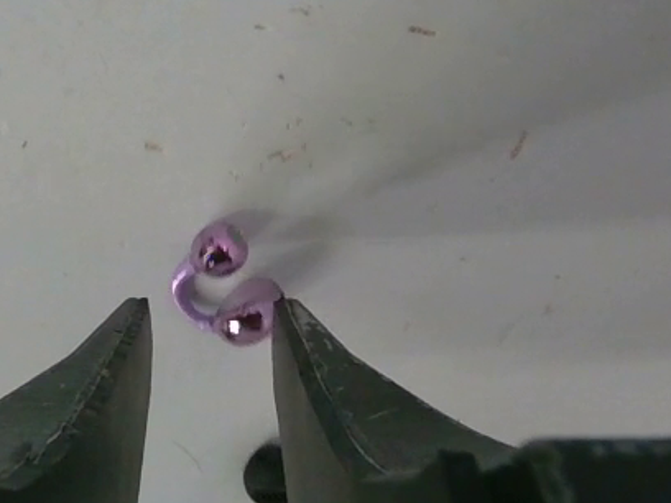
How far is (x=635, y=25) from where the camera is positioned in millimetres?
165

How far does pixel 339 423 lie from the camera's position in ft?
0.276

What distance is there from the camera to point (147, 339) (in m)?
0.129

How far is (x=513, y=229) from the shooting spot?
184 mm

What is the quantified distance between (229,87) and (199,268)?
43 millimetres

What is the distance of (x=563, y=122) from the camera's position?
6.81 inches

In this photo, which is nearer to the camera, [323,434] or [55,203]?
[323,434]

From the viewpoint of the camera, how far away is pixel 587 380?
8.45 inches

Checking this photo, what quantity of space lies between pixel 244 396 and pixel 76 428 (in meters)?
0.116

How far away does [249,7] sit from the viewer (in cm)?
14.3

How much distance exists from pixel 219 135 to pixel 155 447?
0.304 feet

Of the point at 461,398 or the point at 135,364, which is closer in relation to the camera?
the point at 135,364

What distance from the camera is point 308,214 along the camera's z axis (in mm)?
169

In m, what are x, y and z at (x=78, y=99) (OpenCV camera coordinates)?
(-0.055, -0.032, 0.143)

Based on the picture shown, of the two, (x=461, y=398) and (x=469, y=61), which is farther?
(x=461, y=398)

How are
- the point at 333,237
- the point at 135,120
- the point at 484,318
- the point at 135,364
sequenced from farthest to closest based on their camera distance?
the point at 484,318
the point at 333,237
the point at 135,120
the point at 135,364

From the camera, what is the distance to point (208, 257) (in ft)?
0.539

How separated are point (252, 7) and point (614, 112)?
8.8cm

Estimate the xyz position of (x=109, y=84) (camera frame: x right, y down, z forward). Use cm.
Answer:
(-4.8, -3.5, 14.3)

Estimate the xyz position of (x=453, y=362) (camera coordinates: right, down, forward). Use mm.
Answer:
(31, 30, 201)

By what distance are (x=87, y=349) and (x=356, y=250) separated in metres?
0.084

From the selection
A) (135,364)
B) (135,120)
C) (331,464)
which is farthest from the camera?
(135,120)

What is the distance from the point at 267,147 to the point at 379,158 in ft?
0.086
